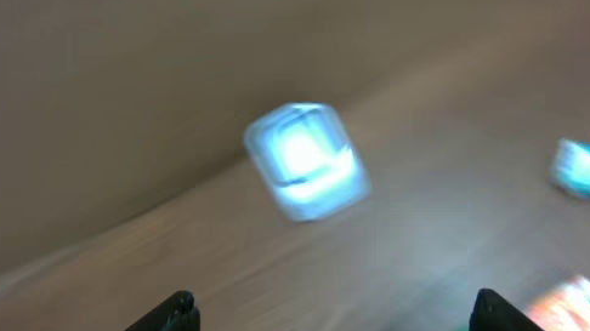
Which sits closer to the camera, pixel x=478, y=192 or pixel x=267, y=178, in this frame?
pixel x=478, y=192
Camera-to-pixel x=457, y=84 range?
551 mm
What's the distance from my viewpoint to pixel x=402, y=193?
506 mm
Tell me the distance from the viewpoint to pixel x=492, y=106.
522 mm
i need the depth for pixel x=273, y=313
489 mm
How far are pixel x=478, y=192 and pixel x=492, y=106 from each other?
128 mm
Q: distance between pixel x=457, y=84 and pixel x=102, y=165?
498 mm
